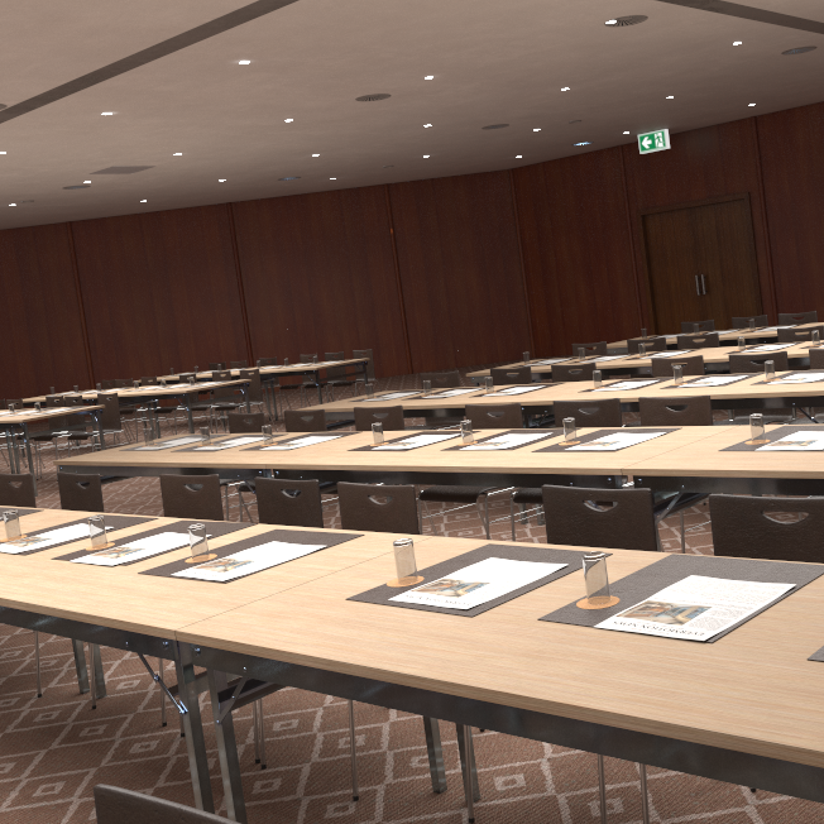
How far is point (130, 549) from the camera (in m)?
3.971
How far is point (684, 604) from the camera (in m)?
2.496
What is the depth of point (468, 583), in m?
2.932
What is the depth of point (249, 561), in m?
3.547
